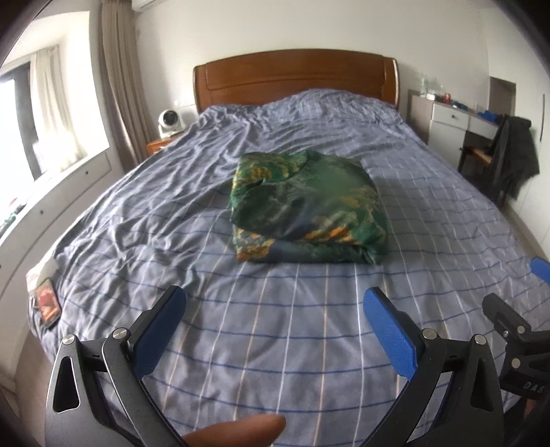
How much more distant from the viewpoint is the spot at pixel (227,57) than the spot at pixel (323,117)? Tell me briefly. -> Around 23cm, I think.
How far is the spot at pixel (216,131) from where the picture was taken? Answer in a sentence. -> The camera is 123cm from the spot at pixel (216,131).
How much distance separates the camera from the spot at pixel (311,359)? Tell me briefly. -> About 23cm.
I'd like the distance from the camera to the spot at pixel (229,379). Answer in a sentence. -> The depth is 22cm.
